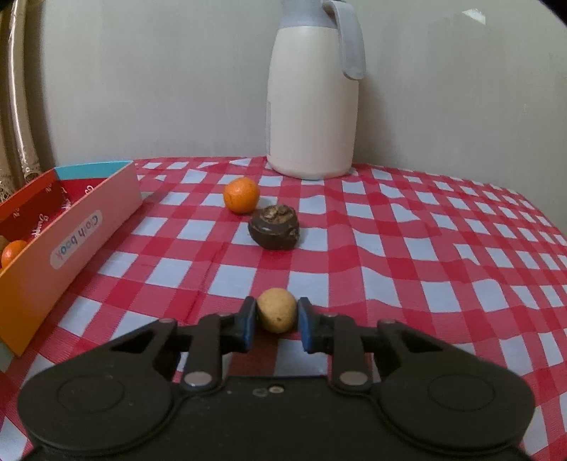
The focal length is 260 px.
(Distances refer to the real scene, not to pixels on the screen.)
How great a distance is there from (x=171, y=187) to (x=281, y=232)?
20.0cm

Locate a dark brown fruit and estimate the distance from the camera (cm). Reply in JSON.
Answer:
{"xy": [275, 231], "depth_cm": 21.6}

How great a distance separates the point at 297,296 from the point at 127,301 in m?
0.127

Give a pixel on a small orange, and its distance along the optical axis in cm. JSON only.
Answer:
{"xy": [241, 194], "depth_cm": 25.8}

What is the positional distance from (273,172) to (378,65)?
0.271 meters

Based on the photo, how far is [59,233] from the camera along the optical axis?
0.520 ft

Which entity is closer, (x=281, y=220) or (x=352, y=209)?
(x=281, y=220)

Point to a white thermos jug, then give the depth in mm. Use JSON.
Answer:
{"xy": [312, 103], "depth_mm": 292}

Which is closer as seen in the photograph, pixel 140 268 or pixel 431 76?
pixel 140 268

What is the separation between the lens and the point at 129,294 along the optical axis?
0.586 feet

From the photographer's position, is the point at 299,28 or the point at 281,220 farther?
the point at 299,28

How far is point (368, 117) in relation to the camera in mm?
413

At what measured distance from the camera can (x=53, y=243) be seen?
0.152 meters

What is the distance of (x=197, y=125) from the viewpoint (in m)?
0.457

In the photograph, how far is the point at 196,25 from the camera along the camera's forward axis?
1.124 feet

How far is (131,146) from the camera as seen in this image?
0.490 metres

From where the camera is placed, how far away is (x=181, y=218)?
270 millimetres

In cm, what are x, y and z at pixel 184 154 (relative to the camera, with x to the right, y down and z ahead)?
(-18.9, -17.6, 49.3)

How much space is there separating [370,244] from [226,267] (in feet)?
0.428

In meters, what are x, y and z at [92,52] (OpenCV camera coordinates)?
(-0.410, -0.420, 0.360)

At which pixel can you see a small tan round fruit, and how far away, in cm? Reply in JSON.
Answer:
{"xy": [276, 315], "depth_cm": 12.8}
